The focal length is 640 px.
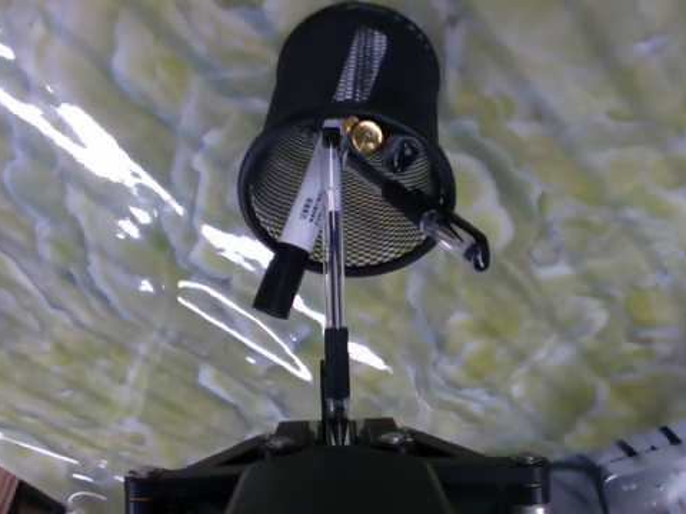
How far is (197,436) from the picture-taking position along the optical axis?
612 mm

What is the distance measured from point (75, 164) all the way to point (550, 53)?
272 mm

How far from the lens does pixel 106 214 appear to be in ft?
1.354

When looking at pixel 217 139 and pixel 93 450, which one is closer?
pixel 217 139

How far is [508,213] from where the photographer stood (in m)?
0.392

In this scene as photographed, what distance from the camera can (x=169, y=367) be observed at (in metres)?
0.532

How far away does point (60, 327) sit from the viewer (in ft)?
1.645

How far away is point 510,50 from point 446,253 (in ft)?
0.465

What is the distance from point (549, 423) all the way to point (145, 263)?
362mm

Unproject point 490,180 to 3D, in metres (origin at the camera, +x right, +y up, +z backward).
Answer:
(0.086, 0.044, -0.375)

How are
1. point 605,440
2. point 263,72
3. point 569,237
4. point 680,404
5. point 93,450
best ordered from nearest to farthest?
point 263,72 → point 569,237 → point 680,404 → point 605,440 → point 93,450

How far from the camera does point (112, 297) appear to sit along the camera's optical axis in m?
0.472

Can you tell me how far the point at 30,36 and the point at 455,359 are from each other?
355 millimetres

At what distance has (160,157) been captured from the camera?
14.86 inches

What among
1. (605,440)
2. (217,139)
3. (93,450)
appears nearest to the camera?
(217,139)

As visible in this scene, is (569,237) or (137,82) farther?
(569,237)

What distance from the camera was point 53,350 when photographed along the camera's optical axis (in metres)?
0.523

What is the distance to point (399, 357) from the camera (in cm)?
50.3

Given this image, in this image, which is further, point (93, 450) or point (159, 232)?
point (93, 450)

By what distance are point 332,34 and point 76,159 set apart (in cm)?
18.3

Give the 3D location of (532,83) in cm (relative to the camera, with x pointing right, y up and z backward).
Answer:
(9.6, 8.8, -33.0)

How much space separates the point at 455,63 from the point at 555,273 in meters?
0.170

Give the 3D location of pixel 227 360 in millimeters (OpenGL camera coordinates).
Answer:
(-93, -84, -520)
